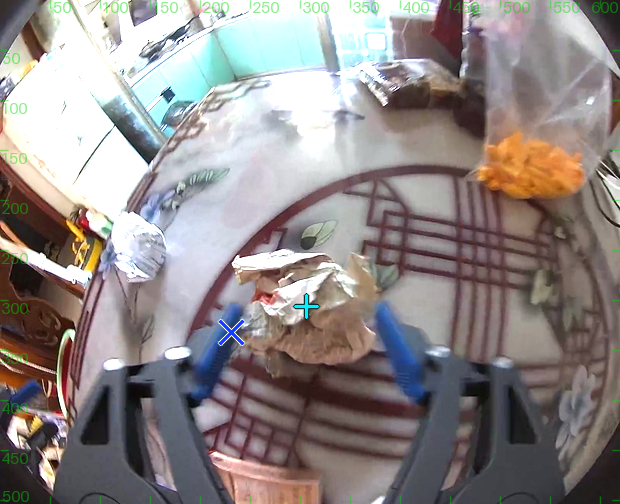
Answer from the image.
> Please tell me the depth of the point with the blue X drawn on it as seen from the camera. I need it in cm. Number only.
9.4
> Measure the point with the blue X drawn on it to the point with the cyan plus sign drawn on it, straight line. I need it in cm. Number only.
3.7
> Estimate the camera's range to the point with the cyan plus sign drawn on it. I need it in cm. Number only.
11.1
